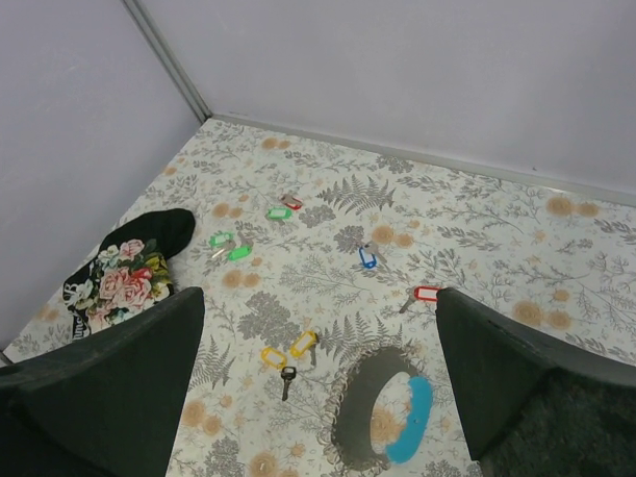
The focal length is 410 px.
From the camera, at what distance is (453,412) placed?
1.750 ft

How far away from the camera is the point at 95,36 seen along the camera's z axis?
84.8 cm

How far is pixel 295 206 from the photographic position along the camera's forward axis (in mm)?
818

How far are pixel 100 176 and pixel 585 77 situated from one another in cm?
95.3

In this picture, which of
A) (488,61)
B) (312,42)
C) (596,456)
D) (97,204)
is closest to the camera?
(596,456)

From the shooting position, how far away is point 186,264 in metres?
0.81

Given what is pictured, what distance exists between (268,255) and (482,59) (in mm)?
478

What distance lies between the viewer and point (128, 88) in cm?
93.7

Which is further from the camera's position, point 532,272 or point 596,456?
point 532,272

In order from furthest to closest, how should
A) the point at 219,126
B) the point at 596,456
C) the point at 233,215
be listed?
the point at 219,126
the point at 233,215
the point at 596,456

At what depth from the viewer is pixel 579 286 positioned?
0.58 metres

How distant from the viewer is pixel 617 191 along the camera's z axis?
25.35 inches

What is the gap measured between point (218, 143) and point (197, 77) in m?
0.17

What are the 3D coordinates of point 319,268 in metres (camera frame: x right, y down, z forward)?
(0.002, 0.053, 0.721)

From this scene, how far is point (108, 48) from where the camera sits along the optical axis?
34.48 inches

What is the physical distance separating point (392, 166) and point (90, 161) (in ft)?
2.19

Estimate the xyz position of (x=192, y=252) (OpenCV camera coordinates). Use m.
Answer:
(-0.255, 0.029, 0.828)

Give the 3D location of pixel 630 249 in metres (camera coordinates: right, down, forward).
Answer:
(0.459, 0.016, 0.588)

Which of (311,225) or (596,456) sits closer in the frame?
(596,456)

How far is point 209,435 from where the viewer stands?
60.7 centimetres

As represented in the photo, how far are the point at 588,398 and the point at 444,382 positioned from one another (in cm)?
54.0

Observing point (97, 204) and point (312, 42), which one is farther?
point (97, 204)

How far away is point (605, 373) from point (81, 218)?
1.05 metres
